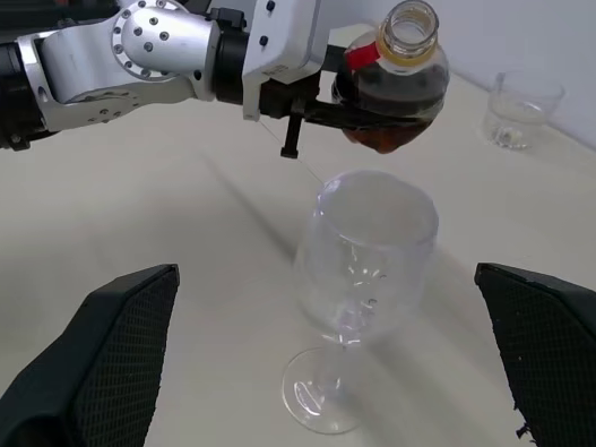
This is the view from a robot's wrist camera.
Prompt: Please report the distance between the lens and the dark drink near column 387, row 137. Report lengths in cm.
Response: 29.5

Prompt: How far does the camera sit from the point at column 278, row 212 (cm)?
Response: 46.8

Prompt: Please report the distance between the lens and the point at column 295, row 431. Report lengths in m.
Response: 0.304

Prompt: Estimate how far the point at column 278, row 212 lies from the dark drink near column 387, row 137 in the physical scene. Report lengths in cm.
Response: 19.5

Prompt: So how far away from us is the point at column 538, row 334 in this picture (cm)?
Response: 8.1

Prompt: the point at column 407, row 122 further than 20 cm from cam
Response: yes

